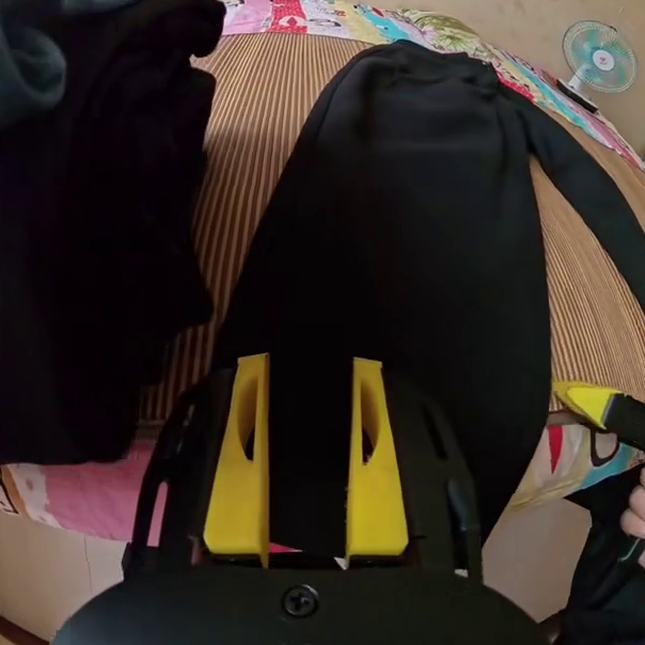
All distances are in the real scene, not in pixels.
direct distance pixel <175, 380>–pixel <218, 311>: 4.1 cm
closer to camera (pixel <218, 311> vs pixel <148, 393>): pixel <148, 393>
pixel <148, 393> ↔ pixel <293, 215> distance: 13.2 cm
